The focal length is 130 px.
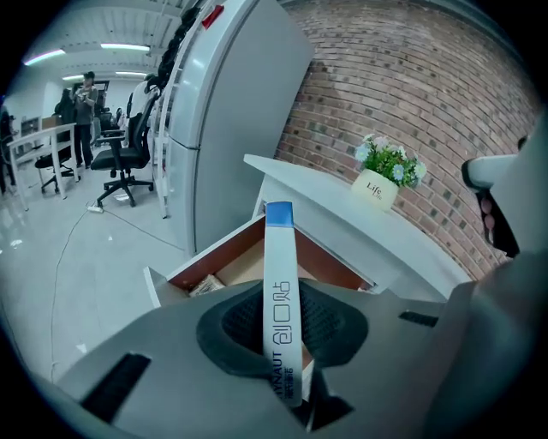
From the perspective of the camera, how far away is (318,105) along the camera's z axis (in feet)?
2.016

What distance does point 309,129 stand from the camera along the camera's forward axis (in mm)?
690

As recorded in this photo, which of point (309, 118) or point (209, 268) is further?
point (309, 118)

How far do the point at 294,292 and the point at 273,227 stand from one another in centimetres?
5.2

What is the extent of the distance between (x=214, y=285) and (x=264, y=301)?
26.5 centimetres

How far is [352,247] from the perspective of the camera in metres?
0.196

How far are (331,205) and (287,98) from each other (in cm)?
79.0

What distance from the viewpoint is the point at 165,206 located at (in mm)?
877

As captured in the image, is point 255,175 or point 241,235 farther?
point 255,175

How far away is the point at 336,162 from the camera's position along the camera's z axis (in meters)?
0.650

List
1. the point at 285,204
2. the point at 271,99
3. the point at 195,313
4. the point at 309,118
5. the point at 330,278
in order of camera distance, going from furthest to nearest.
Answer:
the point at 309,118, the point at 271,99, the point at 330,278, the point at 285,204, the point at 195,313

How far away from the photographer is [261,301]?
88mm

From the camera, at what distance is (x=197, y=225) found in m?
0.637

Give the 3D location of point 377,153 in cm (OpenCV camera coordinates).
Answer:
(26.4, -16.8, 26.4)

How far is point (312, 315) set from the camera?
0.072 metres

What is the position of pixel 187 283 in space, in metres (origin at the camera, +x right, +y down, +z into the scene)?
(-0.206, 0.155, 0.251)

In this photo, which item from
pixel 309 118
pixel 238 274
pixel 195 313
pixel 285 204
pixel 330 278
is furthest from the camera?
pixel 309 118

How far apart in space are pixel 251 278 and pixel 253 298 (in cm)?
26.5

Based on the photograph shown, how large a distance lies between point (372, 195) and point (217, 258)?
1.359ft

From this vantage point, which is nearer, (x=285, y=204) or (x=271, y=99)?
(x=285, y=204)

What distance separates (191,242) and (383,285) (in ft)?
2.746

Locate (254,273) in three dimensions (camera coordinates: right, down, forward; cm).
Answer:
(-5.5, 15.0, 32.6)

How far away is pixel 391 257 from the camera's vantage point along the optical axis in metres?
0.153
